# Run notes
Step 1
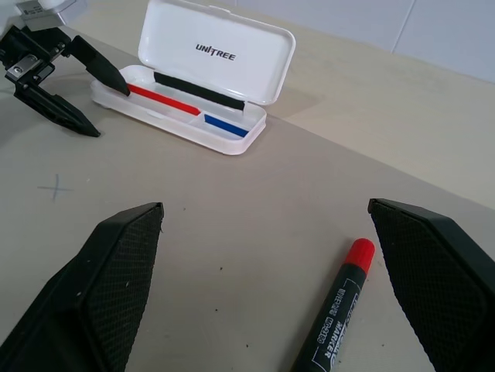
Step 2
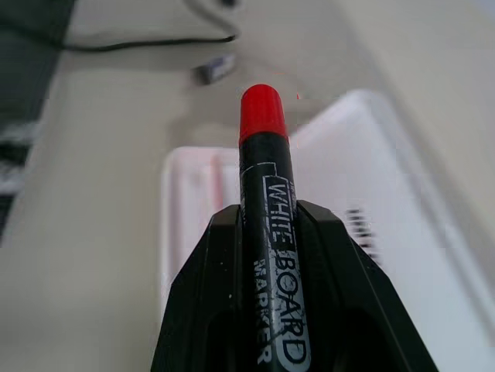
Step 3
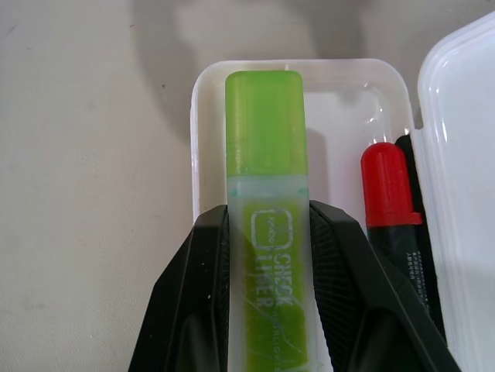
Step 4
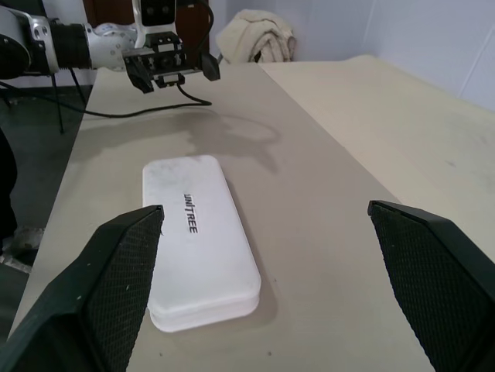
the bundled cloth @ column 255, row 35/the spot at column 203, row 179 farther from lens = bundled cloth @ column 255, row 35
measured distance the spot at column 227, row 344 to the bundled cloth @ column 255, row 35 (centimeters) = 117
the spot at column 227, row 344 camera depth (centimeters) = 22
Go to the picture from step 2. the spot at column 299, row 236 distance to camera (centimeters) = 8
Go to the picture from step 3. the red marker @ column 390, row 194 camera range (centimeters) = 12
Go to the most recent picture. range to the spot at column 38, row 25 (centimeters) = 36
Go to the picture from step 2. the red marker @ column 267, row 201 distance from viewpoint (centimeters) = 8
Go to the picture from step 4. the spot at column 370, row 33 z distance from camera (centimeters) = 85
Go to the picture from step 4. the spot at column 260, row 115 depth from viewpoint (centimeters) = 53
